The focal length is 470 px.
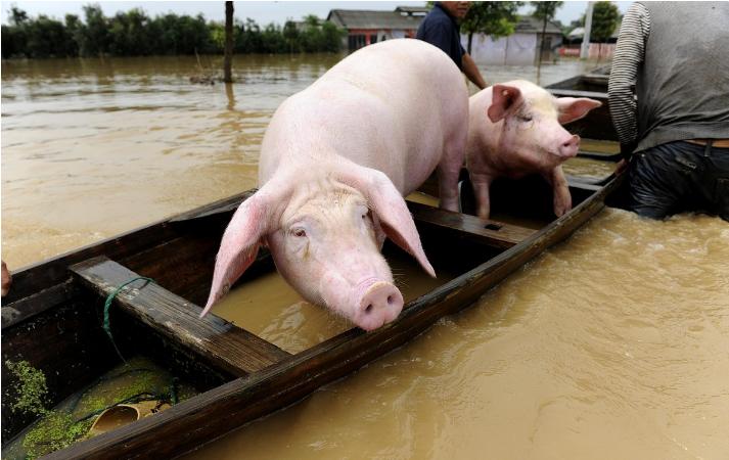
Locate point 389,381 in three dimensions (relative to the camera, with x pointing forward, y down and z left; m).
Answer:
(2.33, 0.75, -0.12)

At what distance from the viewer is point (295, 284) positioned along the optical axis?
2209 millimetres

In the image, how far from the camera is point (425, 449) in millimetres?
1979

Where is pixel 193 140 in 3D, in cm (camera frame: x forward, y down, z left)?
(886, -168, 321)

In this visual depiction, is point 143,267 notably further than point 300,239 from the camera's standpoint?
Yes

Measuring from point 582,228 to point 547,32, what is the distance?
4946cm

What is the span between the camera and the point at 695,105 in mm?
4055

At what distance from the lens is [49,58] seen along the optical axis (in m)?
37.0

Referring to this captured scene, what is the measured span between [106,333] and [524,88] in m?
3.85

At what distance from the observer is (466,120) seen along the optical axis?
4.27m

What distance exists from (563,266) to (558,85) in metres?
6.06

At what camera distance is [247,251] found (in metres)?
2.12

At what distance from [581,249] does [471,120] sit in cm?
174

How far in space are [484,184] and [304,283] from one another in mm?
2999

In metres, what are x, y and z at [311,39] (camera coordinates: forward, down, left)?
(44.94, -18.16, 5.06)

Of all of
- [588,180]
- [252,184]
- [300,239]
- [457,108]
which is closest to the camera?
[300,239]

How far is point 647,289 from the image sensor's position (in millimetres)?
3207

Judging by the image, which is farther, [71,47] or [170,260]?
[71,47]

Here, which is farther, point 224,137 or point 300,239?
point 224,137

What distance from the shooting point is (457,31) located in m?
5.92

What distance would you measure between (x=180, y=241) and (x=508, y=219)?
331cm

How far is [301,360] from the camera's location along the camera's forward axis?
1.88 metres

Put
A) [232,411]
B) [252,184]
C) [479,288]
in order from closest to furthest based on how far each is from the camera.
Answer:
[232,411]
[479,288]
[252,184]
